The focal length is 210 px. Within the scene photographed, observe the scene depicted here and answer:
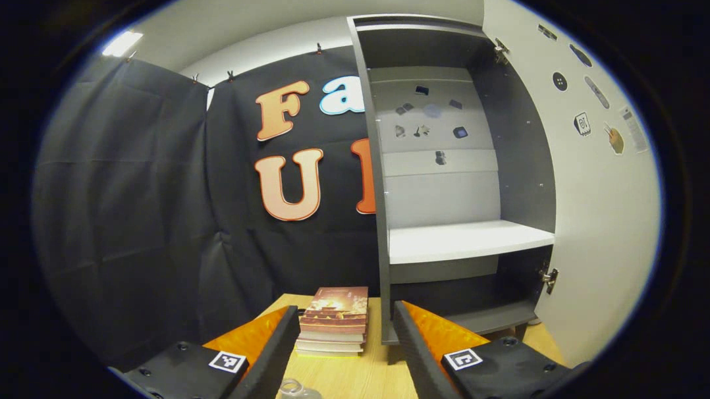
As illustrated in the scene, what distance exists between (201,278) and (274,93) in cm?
104.6

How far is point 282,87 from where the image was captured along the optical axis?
864 mm

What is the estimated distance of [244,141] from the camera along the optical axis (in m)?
0.896

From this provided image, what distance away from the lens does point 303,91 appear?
2.753ft

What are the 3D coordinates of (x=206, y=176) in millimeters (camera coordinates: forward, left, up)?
(838, 721, 137)

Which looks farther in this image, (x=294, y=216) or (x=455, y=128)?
(x=294, y=216)

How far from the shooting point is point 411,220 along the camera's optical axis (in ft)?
2.047

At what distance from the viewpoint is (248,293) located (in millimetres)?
874

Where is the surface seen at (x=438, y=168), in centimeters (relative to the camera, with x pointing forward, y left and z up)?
(59.7, -25.5, 10.7)

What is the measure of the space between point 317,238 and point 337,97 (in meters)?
0.685

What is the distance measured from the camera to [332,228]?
809 mm

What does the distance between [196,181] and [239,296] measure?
2.247 ft

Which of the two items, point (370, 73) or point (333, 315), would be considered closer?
point (333, 315)

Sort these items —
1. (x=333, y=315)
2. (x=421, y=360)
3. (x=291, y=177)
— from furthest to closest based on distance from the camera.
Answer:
1. (x=291, y=177)
2. (x=333, y=315)
3. (x=421, y=360)

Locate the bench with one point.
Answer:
(378, 394)

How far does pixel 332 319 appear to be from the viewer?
45.6 centimetres

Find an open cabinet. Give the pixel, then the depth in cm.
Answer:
(464, 242), 35.4 cm

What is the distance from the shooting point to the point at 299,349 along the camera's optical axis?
0.425m

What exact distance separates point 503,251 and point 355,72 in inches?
37.98
